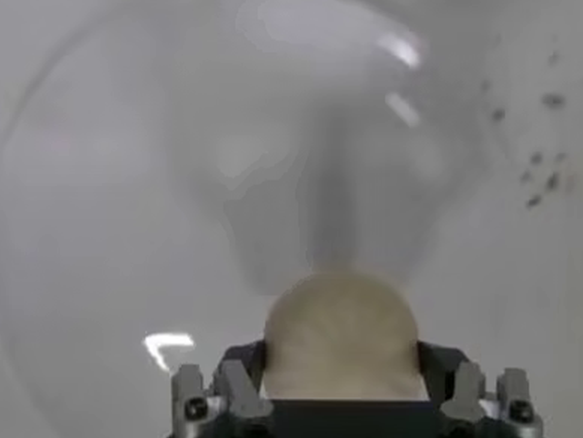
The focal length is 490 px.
Input: Find the distance between point column 454, row 233 and the camera. (Unit: centimeters) Number only.
Output: 30.5
Input: What depth would a depth sensor at the camera report for point column 504, row 167 (centimeters)? Number only.
Output: 30.2
Input: How far away does the plate at column 135, row 215 sit from the point where this was shot (centimeters)? Number only.
Output: 29.3
